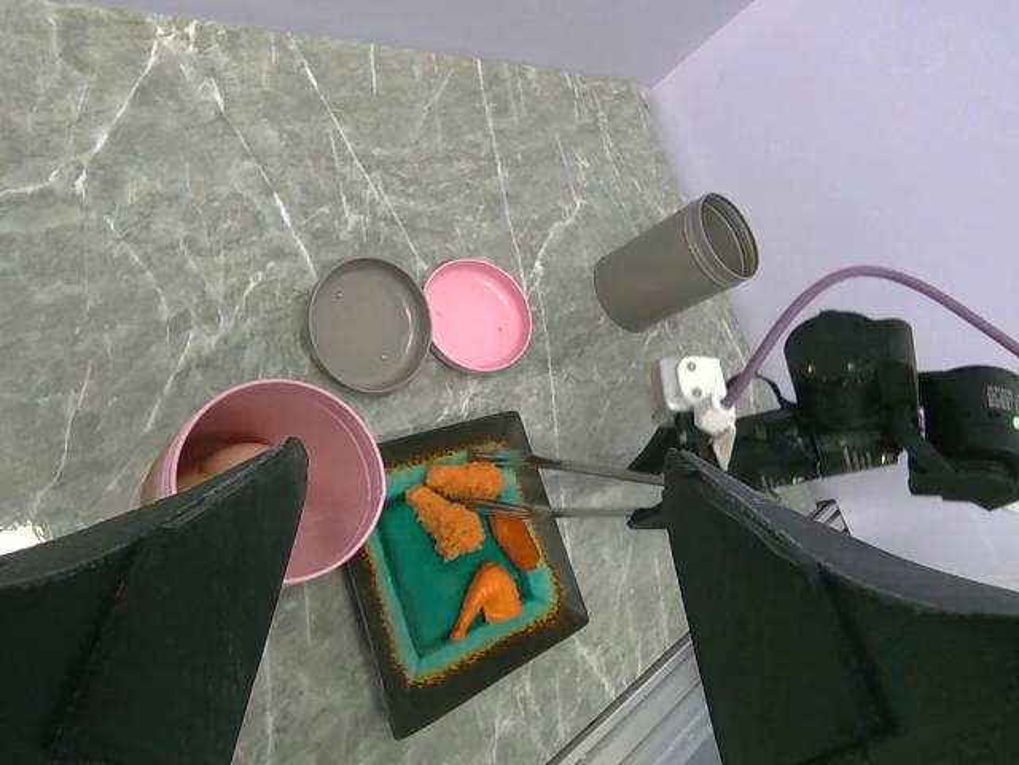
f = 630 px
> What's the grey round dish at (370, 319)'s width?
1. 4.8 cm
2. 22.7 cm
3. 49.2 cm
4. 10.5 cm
4
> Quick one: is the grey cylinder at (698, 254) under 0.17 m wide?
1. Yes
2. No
1
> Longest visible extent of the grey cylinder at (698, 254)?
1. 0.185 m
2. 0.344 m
1
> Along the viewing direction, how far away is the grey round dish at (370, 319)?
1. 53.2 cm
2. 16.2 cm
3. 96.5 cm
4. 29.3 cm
1
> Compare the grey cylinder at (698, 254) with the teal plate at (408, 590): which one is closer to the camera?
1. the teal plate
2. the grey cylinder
1
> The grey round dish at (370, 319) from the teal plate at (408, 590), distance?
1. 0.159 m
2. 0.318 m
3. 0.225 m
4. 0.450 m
3
